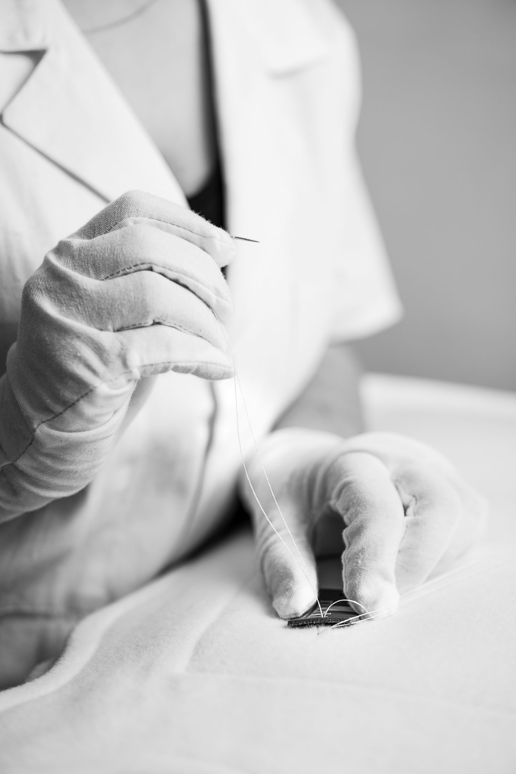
Tell me which of the white cotton glove at x=369, y=512 and point x=164, y=7 sits nearer to the lens.
Answer: white cotton glove at x=369, y=512
What's the range from the camera to point x=18, y=70? Give it in centimeters.
Answer: 56.4
How far is point x=178, y=222 from where the picture was taken? Give it in centimeters.
Answer: 46.3
please estimate depth for point x=102, y=536
Give it in centimeters.
Answer: 58.3
Give an estimate of the distance between point x=102, y=536 and the white cotton glove at x=369, y=512. Give it in centimeters.
Answer: 16.4
